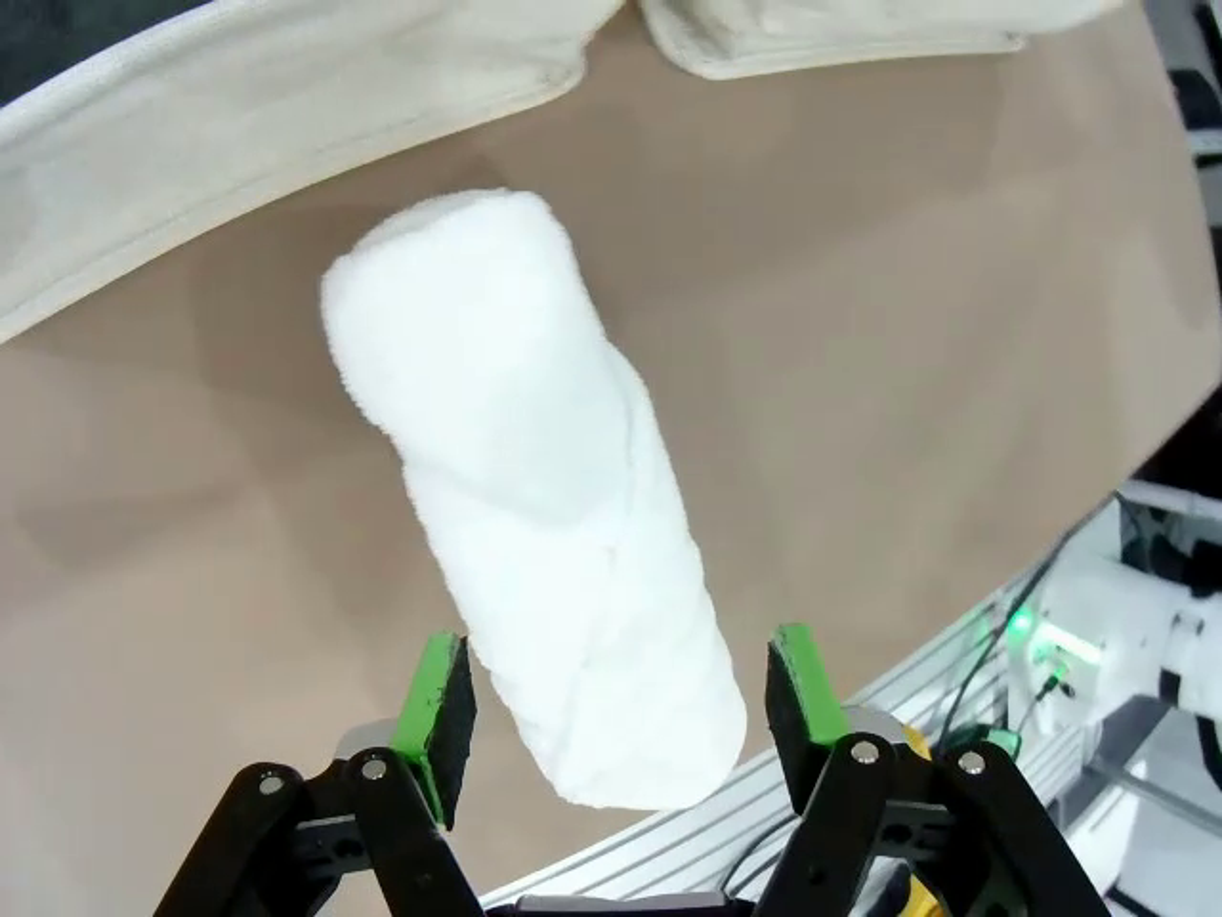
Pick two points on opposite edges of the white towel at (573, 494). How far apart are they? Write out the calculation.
True size ≈ 8.0 cm
Edges: (437, 562), (665, 449)
Apparent size = sqrt((665 - 437)^2 + (562 - 449)^2) = 254 px
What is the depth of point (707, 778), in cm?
22.8
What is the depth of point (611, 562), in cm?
20.6
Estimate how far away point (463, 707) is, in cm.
12.9
